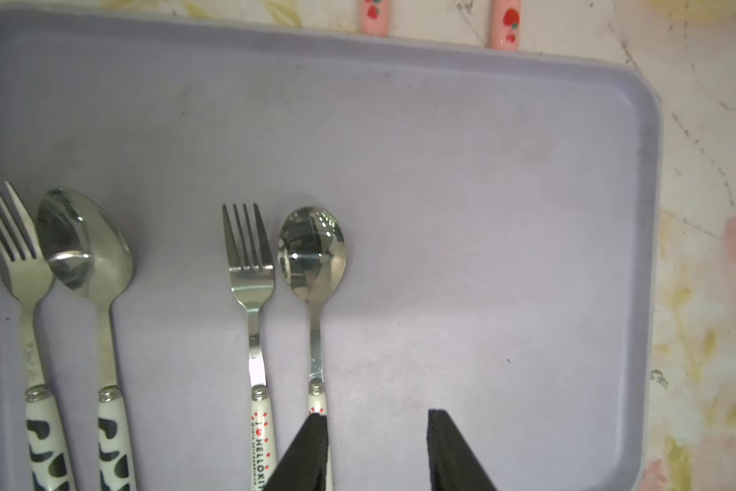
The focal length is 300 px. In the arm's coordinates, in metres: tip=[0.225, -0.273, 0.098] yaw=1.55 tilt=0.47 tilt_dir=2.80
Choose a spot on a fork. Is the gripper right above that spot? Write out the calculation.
Fork: at (24, 269)
Going straight down, the gripper lands at: (356, 347)
Offset right in the picture: about -0.167 m
Offset up in the picture: about 0.047 m
Picture right, in the arm's axes = (cos(yaw), sin(yaw)) = (cos(1.55), sin(1.55)) = (0.021, 1.000)
Picture up, in the arm's axes = (-sin(yaw), cos(yaw)) = (-1.000, 0.021)
Move = offset right * picture right + offset up * picture up = -0.167 * (0.021, 1.000) + 0.047 * (-1.000, 0.021) = (-0.051, -0.166) m
New position = tip + move = (0.225, -0.273) + (-0.051, -0.166) = (0.174, -0.439) m
Length of the move = sqrt((-0.051)^2 + (-0.166)^2) = 0.174 m
Lined up (within 0.02 m)? 0.174 >= 0.02, so no
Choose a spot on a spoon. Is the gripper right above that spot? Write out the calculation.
Spoon: at (83, 243)
Going straight down, the gripper lands at: (356, 347)
Offset right in the picture: about -0.129 m
Offset up in the picture: about 0.057 m
Picture right, in the arm's axes = (cos(yaw), sin(yaw)) = (cos(1.55), sin(1.55)) = (0.021, 1.000)
Picture up, in the arm's axes = (-sin(yaw), cos(yaw)) = (-1.000, 0.021)
Move = offset right * picture right + offset up * picture up = -0.129 * (0.021, 1.000) + 0.057 * (-1.000, 0.021) = (-0.060, -0.128) m
New position = tip + move = (0.225, -0.273) + (-0.060, -0.128) = (0.165, -0.401) m
Length of the move = sqrt((-0.060)^2 + (-0.128)^2) = 0.141 m
Lined up (within 0.02 m)? 0.141 >= 0.02, so no
